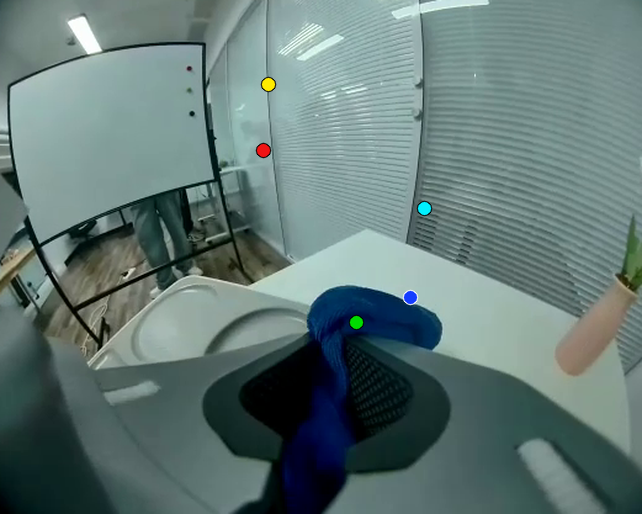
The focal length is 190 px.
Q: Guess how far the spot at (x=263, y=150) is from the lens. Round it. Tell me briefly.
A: 1.36m.
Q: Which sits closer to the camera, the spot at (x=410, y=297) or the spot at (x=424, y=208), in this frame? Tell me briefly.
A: The spot at (x=410, y=297) sits closer.
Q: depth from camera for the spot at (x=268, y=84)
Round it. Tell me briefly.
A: It's roughly 0.96m from the lens.
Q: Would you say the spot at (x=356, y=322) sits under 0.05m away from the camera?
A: Nope
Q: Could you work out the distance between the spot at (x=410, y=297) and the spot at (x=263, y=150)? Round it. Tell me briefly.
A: The distance is about 1.55m.
